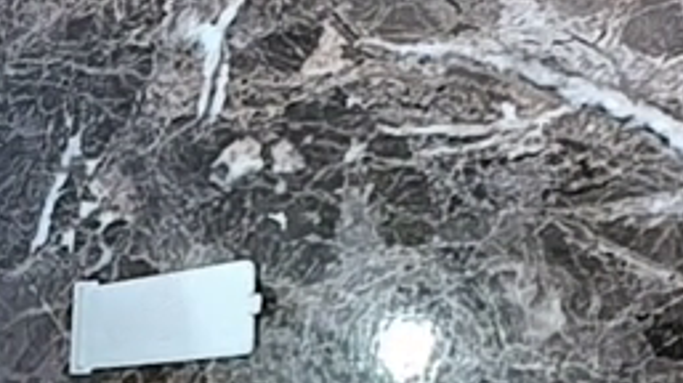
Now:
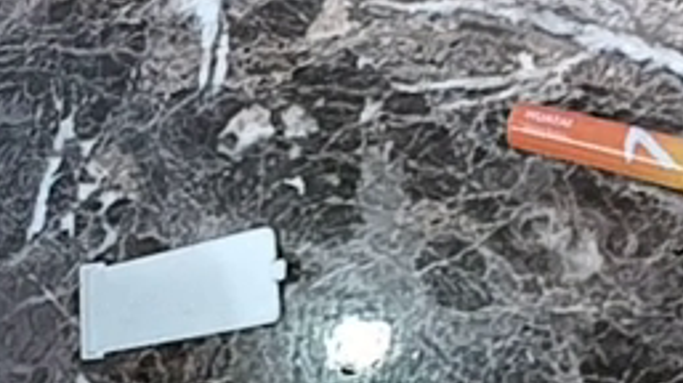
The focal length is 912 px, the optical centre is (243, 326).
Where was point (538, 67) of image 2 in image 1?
[519, 118]
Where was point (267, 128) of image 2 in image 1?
[256, 161]
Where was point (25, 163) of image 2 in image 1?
[34, 176]
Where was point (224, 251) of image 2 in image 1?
[204, 281]
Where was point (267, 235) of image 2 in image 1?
[247, 268]
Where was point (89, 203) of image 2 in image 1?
[88, 221]
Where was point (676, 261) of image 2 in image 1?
[637, 327]
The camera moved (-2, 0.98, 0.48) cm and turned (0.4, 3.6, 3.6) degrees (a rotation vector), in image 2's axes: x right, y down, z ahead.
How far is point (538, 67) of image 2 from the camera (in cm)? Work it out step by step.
Match in image 1: (519, 118)
Lens distortion: too large to triangulate
Depth by eye ≈ 19.1 cm
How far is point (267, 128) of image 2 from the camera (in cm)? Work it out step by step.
Match in image 1: (256, 161)
Lens distortion: small
Without the rotation = (256, 161) rotated by (-0.4, -3.6, -3.6) degrees = (189, 169)
Shift in x = 189 - 267 = -78 px
Pixels from centre = 189 - 243 = -54 px
Depth = (focal length * move right - pixels from centre * move ahead) / shift = (912 * (-2) - (-54) * 0.48) / (-78) = (-1824 - (-25.92)) / (-78) = -1798.08 / (-78) = 23.1 cm
